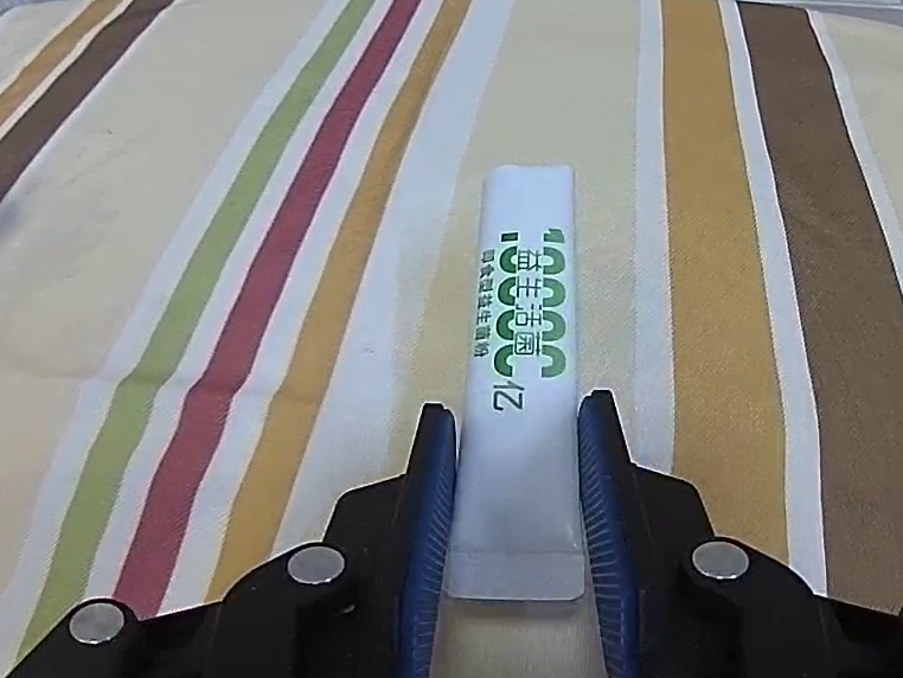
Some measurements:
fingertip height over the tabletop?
1.5 centimetres.

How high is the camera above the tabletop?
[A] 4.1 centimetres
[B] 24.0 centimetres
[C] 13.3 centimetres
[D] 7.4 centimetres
C

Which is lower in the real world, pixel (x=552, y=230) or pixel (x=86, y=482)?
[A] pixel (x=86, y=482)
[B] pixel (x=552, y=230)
A

